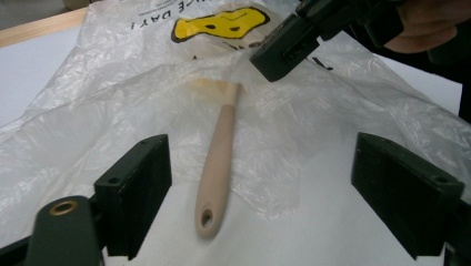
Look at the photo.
> Does a 1 cm opening suffice to grasp the handle at <213, 190> across its width?
Nope
> What's the distance from my viewpoint to the handle at <213, 190>?
18.5 cm
